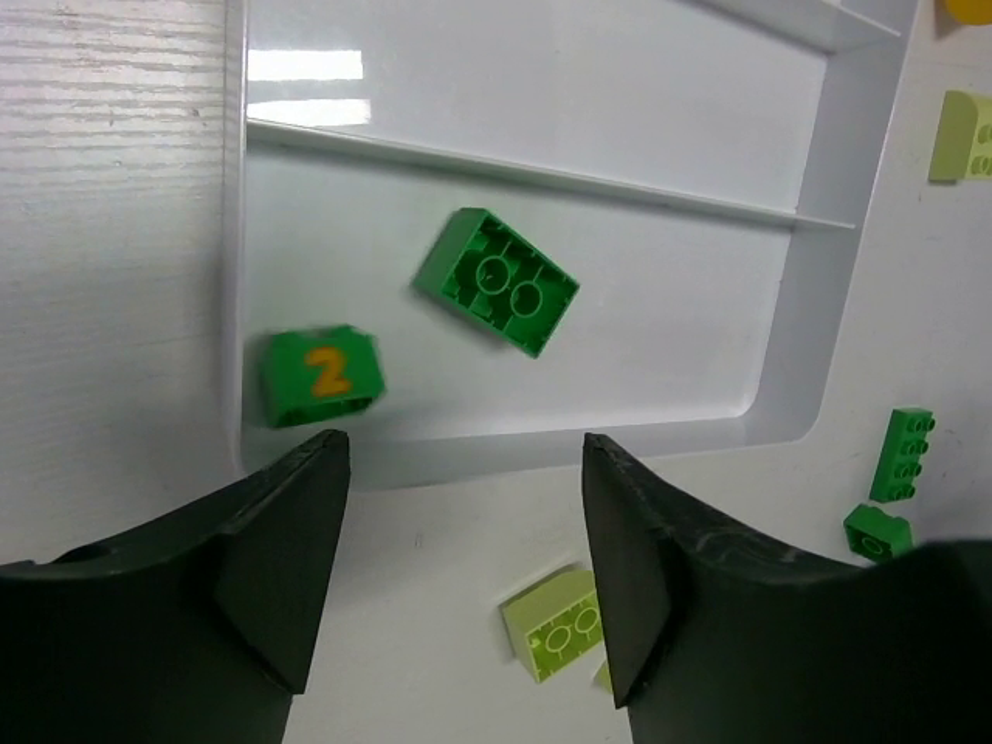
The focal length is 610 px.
Operator: Does reaching the pale yellow-green lego at pixel (552,620) mean moving the hand left or right? Answer in JSON.
Robot: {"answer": "right"}
